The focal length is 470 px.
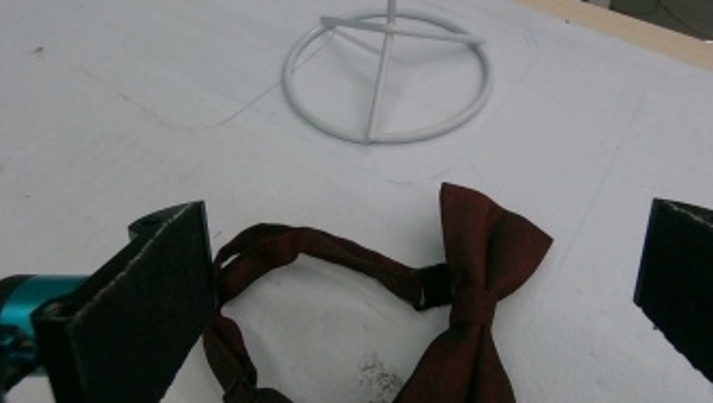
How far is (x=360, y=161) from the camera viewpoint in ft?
0.86

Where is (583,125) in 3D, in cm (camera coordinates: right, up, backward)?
(13.6, 4.6, -27.3)

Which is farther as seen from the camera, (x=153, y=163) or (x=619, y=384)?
(x=153, y=163)

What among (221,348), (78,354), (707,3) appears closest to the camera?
(78,354)

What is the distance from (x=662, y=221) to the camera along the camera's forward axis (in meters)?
0.09

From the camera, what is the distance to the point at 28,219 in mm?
248

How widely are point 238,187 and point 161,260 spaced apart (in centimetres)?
18.1

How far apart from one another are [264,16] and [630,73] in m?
0.26

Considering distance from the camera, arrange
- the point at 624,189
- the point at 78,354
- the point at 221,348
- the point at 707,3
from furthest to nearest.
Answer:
the point at 707,3 > the point at 624,189 > the point at 221,348 > the point at 78,354

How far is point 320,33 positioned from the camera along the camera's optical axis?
1.093 ft

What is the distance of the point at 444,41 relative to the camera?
327 millimetres

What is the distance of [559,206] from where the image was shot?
0.784 feet

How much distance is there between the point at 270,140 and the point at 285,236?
90 millimetres

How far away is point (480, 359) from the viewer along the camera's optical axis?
17.1 cm

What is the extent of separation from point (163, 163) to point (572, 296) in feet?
0.74

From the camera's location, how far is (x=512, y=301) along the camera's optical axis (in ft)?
0.69

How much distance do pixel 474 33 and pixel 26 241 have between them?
0.30m

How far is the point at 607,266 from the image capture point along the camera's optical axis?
0.712 feet

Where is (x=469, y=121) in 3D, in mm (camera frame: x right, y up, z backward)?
(69, 49, -279)

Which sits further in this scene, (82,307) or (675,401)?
(675,401)

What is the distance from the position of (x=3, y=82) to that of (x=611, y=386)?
39.4 cm

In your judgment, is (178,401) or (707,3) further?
(707,3)

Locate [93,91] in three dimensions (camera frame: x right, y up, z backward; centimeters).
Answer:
(-17.0, 7.2, -30.7)
